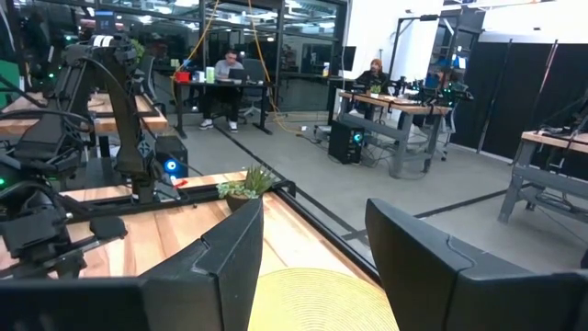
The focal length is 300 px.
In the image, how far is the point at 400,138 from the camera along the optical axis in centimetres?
331.5

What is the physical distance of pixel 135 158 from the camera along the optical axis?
0.691m

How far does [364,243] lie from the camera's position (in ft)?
7.039

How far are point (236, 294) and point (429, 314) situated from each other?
45 mm

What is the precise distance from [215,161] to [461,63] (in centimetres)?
411.3

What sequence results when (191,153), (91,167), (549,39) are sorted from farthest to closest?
(549,39) > (191,153) > (91,167)

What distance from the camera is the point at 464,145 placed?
4.927 meters

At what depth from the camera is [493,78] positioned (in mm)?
4411

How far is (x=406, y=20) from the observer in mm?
3822

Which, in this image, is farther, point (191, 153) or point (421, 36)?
point (421, 36)

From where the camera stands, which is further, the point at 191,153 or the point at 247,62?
the point at 247,62

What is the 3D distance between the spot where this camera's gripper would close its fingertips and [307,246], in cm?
59.9

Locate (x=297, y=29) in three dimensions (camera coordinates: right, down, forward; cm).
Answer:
(8.7, -229.2, 511.2)

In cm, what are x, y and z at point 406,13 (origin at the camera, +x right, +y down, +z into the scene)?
(161.0, -211.6, 417.8)

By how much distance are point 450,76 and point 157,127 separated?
387.0 centimetres

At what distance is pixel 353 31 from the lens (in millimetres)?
4602

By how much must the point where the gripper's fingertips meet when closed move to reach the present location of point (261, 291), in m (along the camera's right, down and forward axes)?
(-0.066, 0.212, 0.432)

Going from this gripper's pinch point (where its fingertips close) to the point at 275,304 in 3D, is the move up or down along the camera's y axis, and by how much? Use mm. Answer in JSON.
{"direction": "down", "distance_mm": 224}

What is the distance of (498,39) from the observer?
437.7 centimetres

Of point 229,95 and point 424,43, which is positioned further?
point 229,95

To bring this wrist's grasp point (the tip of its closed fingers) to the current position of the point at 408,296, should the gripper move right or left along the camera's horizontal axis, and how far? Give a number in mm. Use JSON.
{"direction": "right", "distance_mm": 20}

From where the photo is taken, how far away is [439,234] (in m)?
0.076

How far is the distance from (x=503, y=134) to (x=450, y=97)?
1.618m

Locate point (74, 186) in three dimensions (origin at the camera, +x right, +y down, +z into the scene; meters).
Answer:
(-1.460, 0.151, 1.990)

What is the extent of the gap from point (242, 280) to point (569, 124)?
347.0cm

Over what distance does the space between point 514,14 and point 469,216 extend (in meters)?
3.372

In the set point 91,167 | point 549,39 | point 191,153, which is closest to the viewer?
point 91,167
